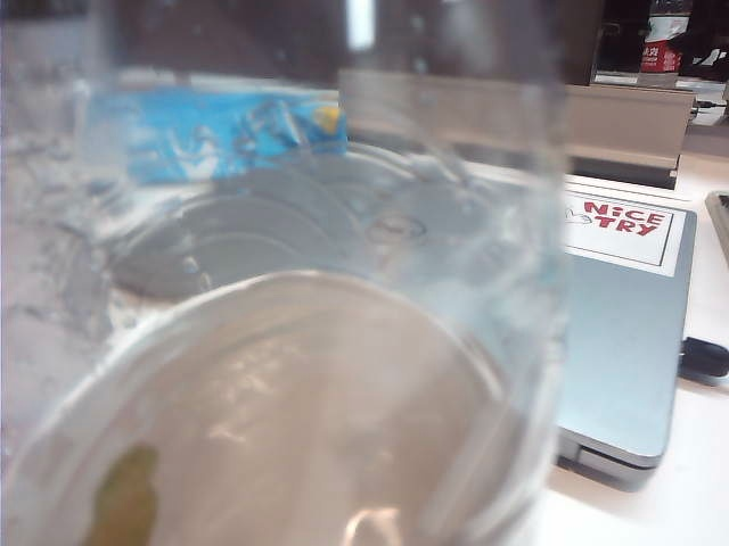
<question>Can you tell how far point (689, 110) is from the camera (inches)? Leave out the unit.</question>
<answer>18.3</answer>
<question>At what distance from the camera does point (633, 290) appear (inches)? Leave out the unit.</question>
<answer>10.4</answer>
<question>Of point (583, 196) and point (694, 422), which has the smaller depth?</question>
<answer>point (694, 422)</answer>
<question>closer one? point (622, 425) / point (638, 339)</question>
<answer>point (622, 425)</answer>
